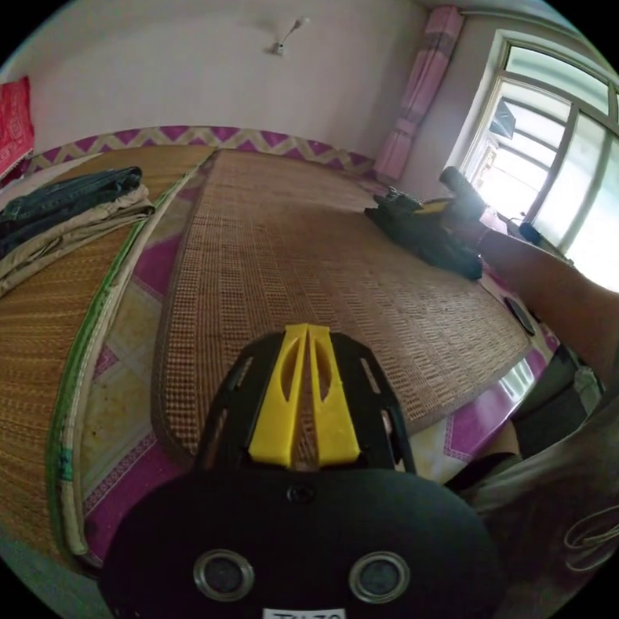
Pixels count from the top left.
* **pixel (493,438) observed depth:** 34 cm
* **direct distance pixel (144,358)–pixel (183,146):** 246 cm
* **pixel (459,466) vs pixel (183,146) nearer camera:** Pixel (459,466)
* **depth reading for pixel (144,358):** 29 cm
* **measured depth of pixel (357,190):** 160 cm
